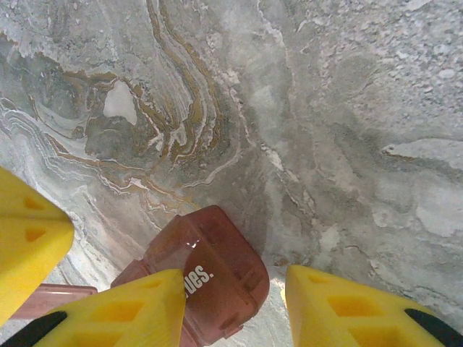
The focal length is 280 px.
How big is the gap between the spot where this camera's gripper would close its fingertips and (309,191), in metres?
0.038

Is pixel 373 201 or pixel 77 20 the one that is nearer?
pixel 373 201

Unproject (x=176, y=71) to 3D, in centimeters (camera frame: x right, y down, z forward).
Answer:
(-2.3, -4.1, 11.3)

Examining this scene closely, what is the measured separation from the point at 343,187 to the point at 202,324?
0.063 meters

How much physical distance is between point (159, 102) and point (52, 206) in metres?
0.056

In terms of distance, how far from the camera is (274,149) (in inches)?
3.87

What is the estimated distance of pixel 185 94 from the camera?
11.2 cm

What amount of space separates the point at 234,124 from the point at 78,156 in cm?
9.1

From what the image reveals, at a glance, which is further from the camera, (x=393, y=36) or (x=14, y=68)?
(x=14, y=68)

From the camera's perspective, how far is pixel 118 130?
130mm

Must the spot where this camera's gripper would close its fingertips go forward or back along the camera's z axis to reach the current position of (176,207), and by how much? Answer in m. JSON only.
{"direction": "forward", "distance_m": 0.027}

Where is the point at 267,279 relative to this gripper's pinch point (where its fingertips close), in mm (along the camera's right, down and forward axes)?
(11, 1, 5)

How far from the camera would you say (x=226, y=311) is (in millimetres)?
88

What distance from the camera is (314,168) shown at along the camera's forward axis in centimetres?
9.3

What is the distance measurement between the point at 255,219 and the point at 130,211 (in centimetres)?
6.3

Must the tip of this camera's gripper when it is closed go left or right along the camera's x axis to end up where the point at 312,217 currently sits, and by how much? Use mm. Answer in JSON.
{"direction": "right", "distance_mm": 26}

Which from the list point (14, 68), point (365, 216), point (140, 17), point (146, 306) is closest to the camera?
point (146, 306)

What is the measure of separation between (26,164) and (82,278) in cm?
7.6

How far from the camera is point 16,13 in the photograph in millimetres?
155

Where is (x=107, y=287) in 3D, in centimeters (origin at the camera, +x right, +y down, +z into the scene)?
(-6.6, 6.0, 14.8)

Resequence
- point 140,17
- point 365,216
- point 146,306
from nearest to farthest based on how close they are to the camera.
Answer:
point 146,306 → point 365,216 → point 140,17

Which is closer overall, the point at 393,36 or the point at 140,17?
the point at 393,36

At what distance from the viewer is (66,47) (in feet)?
0.461

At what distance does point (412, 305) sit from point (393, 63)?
0.210 ft

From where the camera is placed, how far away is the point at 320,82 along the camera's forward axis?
89 mm

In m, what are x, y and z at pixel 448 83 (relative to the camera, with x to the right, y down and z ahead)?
(0.058, -0.024, 0.074)

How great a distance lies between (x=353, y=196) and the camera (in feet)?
0.290
